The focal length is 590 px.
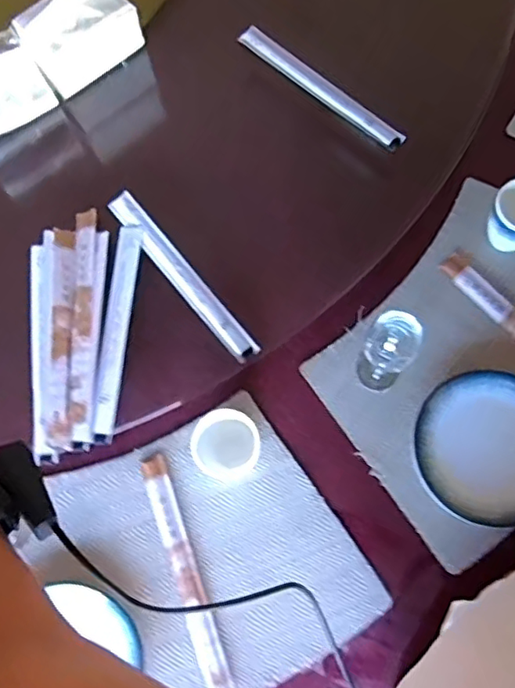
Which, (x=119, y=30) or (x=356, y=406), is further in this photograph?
(x=119, y=30)

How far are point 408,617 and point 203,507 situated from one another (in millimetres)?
262

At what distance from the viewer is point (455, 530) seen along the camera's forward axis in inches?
25.38

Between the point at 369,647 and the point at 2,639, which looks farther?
the point at 369,647

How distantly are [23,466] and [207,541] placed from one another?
0.976 ft

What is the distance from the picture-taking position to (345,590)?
63.9 cm

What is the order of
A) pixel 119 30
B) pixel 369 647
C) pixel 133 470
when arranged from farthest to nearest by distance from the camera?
pixel 119 30 > pixel 133 470 > pixel 369 647

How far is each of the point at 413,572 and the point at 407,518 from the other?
0.060 metres

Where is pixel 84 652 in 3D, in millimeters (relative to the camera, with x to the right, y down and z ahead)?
(-97, 174, 328)

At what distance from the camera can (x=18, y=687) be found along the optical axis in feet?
0.948

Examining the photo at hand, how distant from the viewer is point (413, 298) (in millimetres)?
735

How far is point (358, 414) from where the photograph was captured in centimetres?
69.6

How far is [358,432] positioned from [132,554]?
0.974 ft

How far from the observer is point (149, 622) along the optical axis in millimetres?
631

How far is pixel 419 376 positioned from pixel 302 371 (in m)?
0.141

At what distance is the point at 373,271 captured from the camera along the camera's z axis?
783 mm

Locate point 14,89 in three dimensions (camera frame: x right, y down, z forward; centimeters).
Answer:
(-30.9, -32.3, 78.0)

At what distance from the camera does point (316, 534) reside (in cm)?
66.2

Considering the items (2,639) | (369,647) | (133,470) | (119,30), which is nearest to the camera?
(2,639)

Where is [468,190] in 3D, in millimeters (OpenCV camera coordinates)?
(282, -204, 782)

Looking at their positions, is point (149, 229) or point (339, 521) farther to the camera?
point (149, 229)

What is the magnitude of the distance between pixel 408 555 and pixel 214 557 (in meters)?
0.221

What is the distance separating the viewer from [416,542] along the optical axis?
0.655 meters
